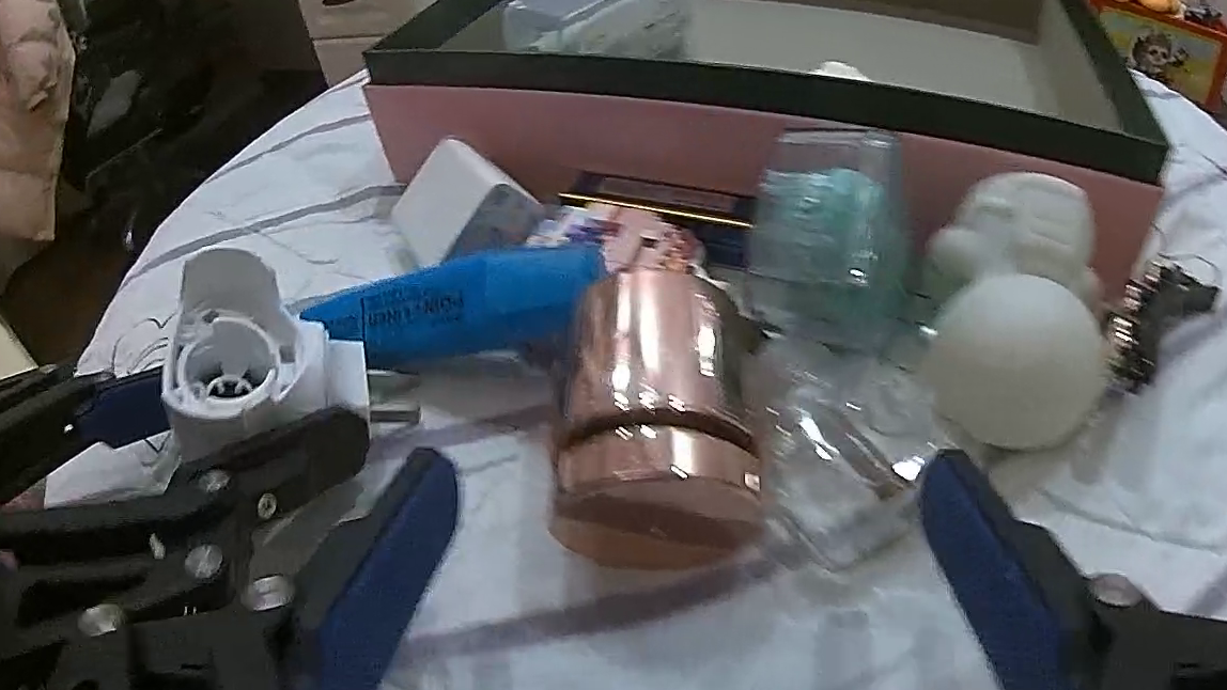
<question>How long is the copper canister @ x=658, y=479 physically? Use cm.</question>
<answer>6.7 cm</answer>
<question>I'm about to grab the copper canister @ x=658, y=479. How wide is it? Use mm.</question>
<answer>37 mm</answer>
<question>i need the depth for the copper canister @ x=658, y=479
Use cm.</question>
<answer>11.7 cm</answer>
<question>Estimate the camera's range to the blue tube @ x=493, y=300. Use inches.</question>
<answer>6.4 in</answer>
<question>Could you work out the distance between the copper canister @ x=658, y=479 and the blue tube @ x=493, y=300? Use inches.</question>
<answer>2.8 in</answer>
